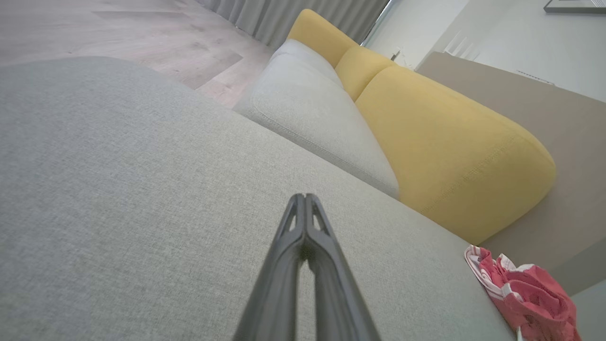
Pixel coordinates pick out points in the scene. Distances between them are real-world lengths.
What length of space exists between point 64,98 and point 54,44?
1.06m

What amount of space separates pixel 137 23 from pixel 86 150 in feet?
5.83

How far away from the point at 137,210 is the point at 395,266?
0.30 metres

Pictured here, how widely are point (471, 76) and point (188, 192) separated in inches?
60.47

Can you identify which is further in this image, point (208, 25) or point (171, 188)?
point (208, 25)

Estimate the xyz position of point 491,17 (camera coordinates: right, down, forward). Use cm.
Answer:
(131.2, -113.8, 152.1)

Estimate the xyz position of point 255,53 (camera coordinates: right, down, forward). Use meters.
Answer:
(-0.527, -1.434, 2.584)

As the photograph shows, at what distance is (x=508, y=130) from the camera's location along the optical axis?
609 mm

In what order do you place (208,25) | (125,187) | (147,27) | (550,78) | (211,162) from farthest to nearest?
1. (208,25)
2. (147,27)
3. (550,78)
4. (211,162)
5. (125,187)

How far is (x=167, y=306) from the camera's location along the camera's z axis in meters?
0.15

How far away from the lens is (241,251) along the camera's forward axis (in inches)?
8.14

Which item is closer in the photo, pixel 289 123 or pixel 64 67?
pixel 64 67

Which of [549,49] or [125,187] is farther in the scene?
[549,49]

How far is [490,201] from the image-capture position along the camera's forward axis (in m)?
0.65

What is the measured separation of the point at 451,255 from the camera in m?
0.44

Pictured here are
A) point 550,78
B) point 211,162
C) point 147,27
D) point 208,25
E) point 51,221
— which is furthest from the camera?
point 208,25

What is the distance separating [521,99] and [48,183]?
4.430 feet

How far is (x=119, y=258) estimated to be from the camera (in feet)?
0.51

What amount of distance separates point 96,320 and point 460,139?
0.84 meters

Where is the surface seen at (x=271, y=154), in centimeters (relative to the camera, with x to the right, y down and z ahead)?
(-4.8, -4.2, 36.0)

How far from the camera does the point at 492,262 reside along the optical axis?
1.459 feet

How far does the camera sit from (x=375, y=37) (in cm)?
290.9

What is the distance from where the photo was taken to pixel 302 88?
0.83 meters
